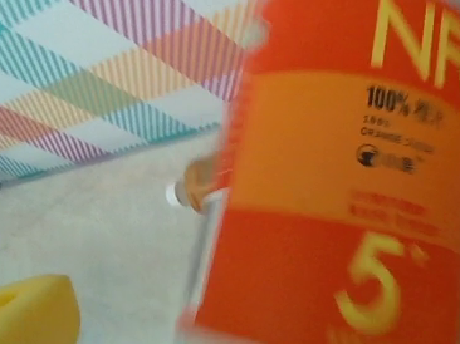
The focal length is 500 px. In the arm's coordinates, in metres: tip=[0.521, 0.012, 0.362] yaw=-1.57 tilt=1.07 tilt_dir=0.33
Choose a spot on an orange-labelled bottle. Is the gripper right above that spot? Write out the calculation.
Orange-labelled bottle: at (339, 173)
Spot straight below the gripper: (284, 298)
Error right in the picture ≈ 0.014 m
Error up in the picture ≈ 0.022 m
Picture right, in the arm's axes = (cos(yaw), sin(yaw)) = (cos(-1.57), sin(-1.57)) = (0.001, -1.000)
Picture up, in the arm's axes = (-sin(yaw), cos(yaw)) = (1.000, 0.001)
Move = error right × picture right + error up × picture up = 0.014 × (0.001, -1.000) + 0.022 × (1.000, 0.001) = (0.022, -0.014) m
New position = tip + move = (0.521, 0.012) + (0.022, -0.014) = (0.543, -0.002) m
Distance to move = √(0.022² + (-0.014)²) = 0.026 m
Lined up (within 0.02 m)? 0.026 ≥ 0.02, so no
